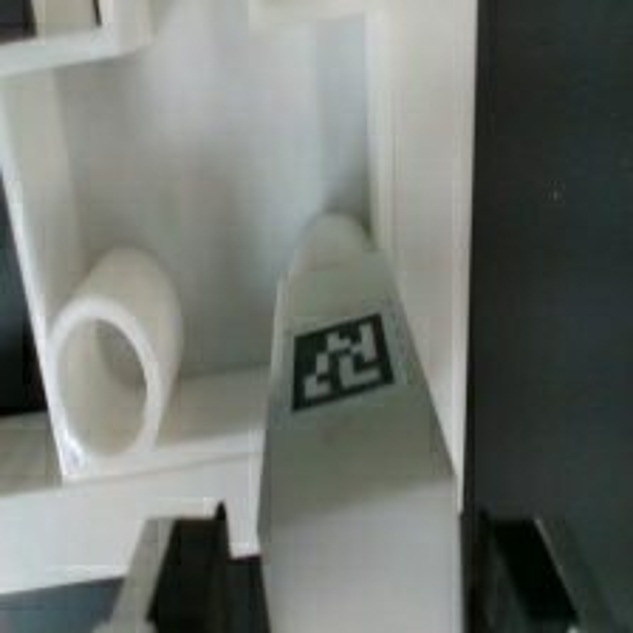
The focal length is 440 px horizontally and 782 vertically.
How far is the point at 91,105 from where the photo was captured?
14.0 centimetres

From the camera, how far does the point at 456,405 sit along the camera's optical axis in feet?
0.451

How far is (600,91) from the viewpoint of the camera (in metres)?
0.147

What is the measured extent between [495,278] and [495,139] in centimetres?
2.8

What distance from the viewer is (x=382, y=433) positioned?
0.077 metres

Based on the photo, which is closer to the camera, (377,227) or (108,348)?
(377,227)

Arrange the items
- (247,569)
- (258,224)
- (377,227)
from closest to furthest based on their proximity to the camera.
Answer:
(377,227)
(258,224)
(247,569)

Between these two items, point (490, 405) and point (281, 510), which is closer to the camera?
point (281, 510)

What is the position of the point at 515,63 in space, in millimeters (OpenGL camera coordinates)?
(62, 45, -144)

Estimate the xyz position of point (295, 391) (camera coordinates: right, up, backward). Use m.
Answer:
(-0.005, -0.009, -0.091)

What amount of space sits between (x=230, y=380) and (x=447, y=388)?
73 mm

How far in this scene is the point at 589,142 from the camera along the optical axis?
150 millimetres

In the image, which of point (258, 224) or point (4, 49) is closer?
point (4, 49)

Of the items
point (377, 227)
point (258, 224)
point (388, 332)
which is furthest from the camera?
point (258, 224)

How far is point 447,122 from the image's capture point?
11.9cm

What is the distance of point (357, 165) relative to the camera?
0.147 meters

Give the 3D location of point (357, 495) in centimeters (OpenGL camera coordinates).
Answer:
(0.6, -1.6, -6.9)

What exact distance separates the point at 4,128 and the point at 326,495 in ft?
0.340

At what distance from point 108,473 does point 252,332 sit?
5.2 centimetres

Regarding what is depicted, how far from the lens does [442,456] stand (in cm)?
7.0

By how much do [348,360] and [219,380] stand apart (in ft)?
0.253

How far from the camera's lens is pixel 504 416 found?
17.1cm

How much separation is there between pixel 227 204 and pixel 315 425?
3.13 inches
